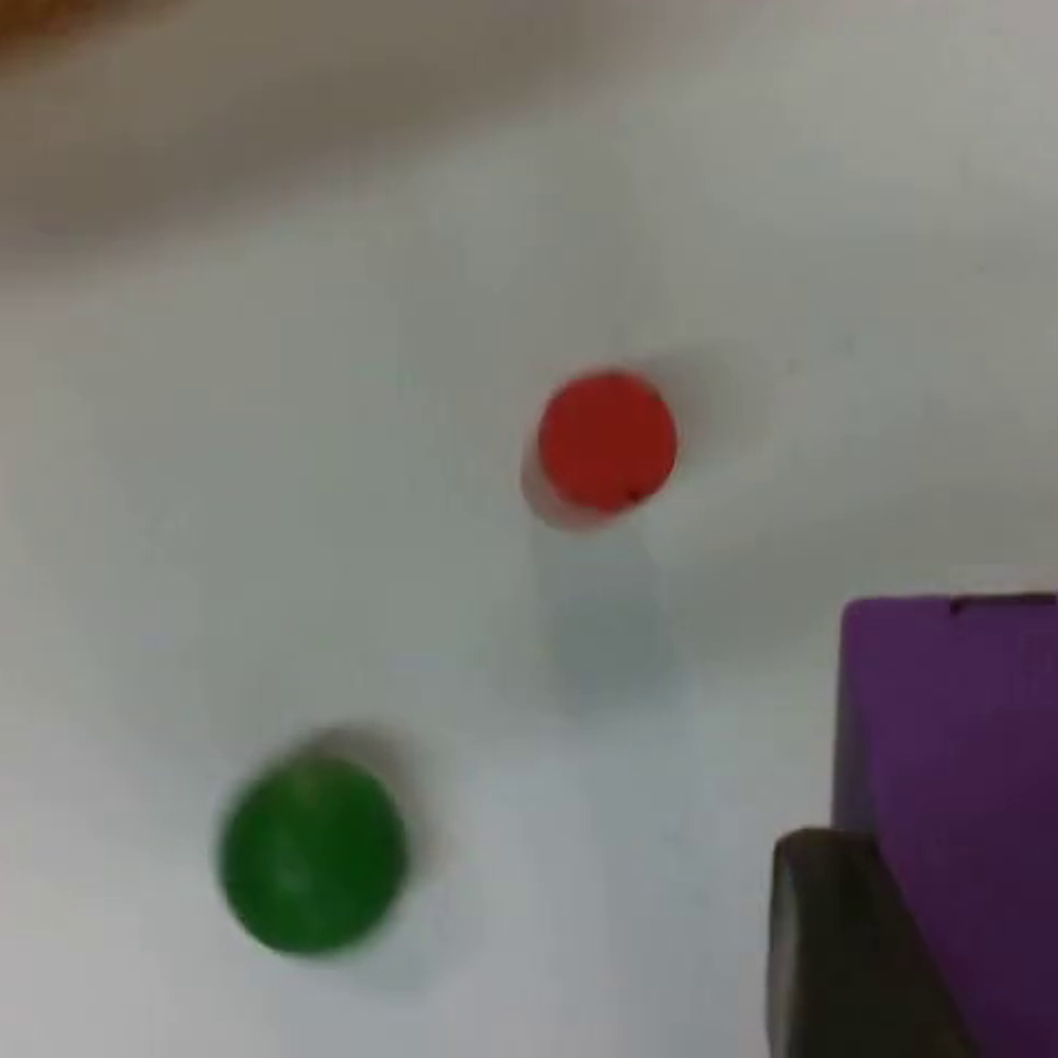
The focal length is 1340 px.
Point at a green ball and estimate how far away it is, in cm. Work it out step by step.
Location: (309, 854)
Edge pixels: (242, 925), (384, 783)
Span in pixels = √((384 − 242)² + (925 − 783)²) = 201 px
Physical span ≈ 4.4 cm
Depth = focal length × physical span ÷ span in pixels = 1340 × 4.4 ÷ 201 = 29.3 cm
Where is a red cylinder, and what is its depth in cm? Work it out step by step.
Location: (605, 439)
Edge pixels: (538, 464), (674, 419)
Span in pixels = √((674 − 538)² + (464 − 419)²) = 143 px
Physical span ≈ 3.0 cm
Depth = focal length × physical span ÷ span in pixels = 1340 × 3.0 ÷ 143 = 28.1 cm
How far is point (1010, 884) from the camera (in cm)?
11.5
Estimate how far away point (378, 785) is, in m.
0.31
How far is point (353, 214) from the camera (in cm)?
33.6
